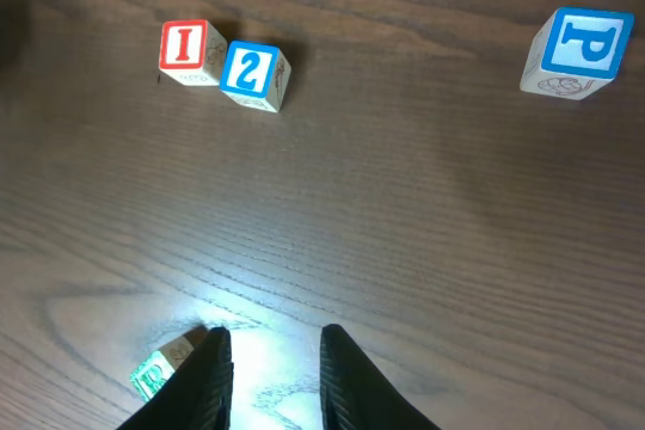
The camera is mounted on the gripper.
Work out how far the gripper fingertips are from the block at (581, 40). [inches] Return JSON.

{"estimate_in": 7.6}

